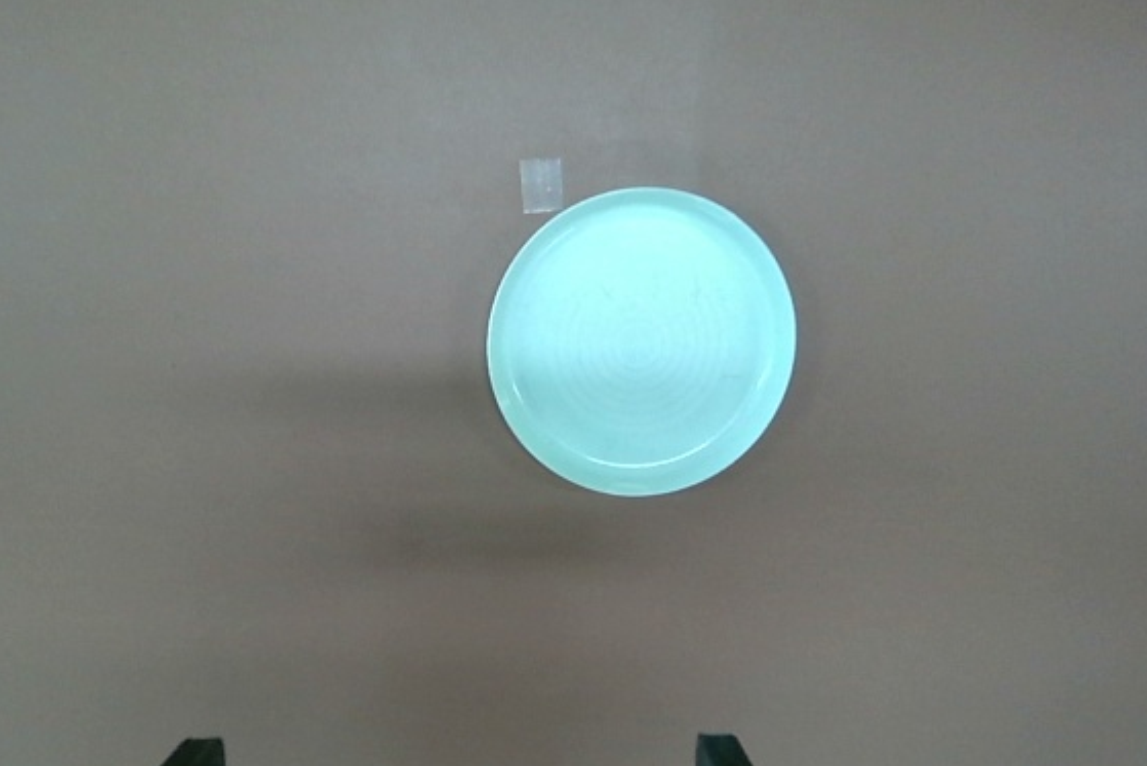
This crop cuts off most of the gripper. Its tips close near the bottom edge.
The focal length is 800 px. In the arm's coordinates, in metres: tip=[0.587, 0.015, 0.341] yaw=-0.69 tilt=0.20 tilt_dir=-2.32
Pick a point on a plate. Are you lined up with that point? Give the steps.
Plate: at (643, 321)
Where the gripper would land: (499, 397)
Offset right in the image: about 0.087 m
Offset up in the image: about 0.045 m
Image right, in the arm's axes = (cos(yaw), sin(yaw)) = (cos(-0.69), sin(-0.69)) = (0.771, -0.637)
Image up, in the arm's axes = (-sin(yaw), cos(yaw)) = (0.637, 0.771)
Move = offset right * image right + offset up * image up = 0.087 * (0.771, -0.637) + 0.045 * (0.637, 0.771) = (0.096, -0.021) m
Target = tip + move = (0.587, 0.015) + (0.096, -0.021) = (0.683, -0.006) m
Length of the move = sqrt(0.096^2 + (-0.021)^2) = 0.098 m
Lined up (within 0.02 m)? 0.098 >= 0.02, so no
